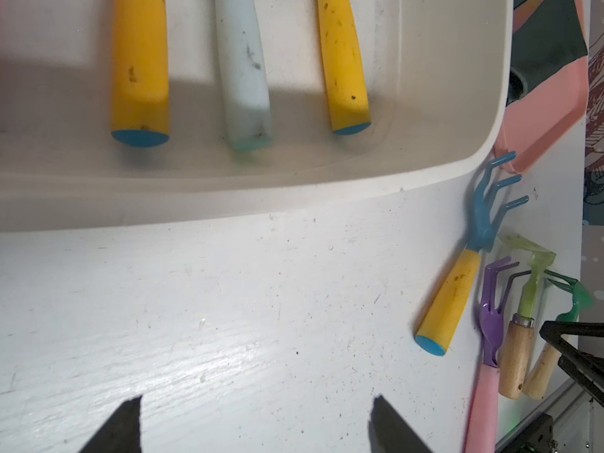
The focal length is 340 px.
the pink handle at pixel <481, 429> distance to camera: 34.6 cm.
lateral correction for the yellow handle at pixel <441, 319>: Right.
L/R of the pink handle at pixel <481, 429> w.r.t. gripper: Right.
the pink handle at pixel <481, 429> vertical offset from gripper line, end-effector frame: 24.7 cm down.
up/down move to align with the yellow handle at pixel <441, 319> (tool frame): 11.2 cm down.
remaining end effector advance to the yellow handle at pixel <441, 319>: 16.0 cm.
